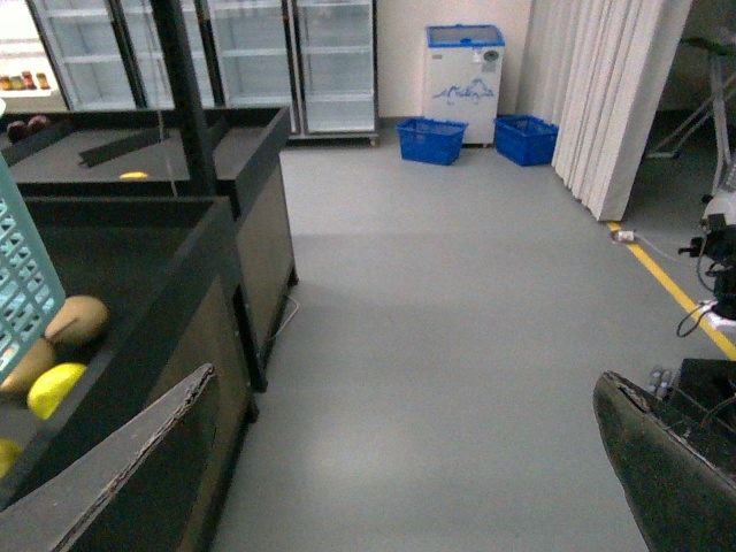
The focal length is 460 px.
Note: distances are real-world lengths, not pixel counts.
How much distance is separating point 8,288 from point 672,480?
0.501m

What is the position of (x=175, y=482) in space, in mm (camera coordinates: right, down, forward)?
(-34, 36, 81)

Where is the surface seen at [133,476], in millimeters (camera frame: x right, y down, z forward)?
(-36, 30, 69)

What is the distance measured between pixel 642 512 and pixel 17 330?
1.669 feet

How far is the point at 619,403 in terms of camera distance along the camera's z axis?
90 mm

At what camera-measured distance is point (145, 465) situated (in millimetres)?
72

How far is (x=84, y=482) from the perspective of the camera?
0.065 meters

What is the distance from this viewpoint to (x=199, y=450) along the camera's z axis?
0.293 ft

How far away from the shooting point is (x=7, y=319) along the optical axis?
41.1cm

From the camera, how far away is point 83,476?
0.067m

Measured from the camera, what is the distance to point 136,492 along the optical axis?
0.230ft

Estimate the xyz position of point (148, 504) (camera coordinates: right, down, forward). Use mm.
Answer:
(-36, 36, 74)

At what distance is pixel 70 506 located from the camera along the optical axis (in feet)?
0.201

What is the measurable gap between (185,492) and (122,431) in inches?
0.76

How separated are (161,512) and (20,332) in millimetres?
456

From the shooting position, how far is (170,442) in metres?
0.078
